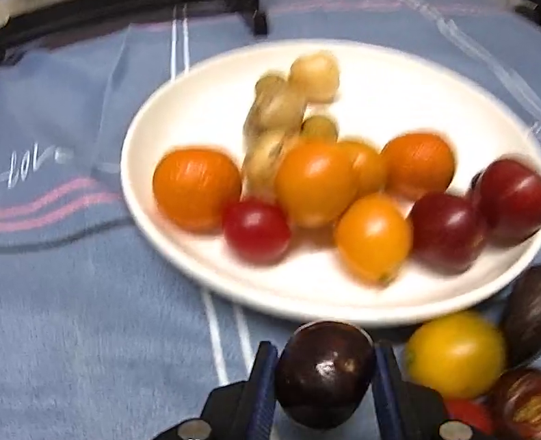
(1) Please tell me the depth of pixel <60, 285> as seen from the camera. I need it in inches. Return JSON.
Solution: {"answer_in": 7.9}
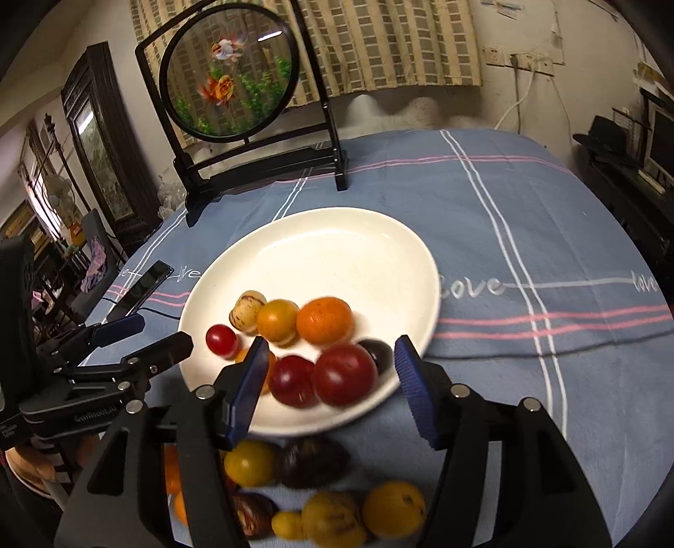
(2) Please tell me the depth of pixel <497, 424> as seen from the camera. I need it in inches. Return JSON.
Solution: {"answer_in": 2.4}
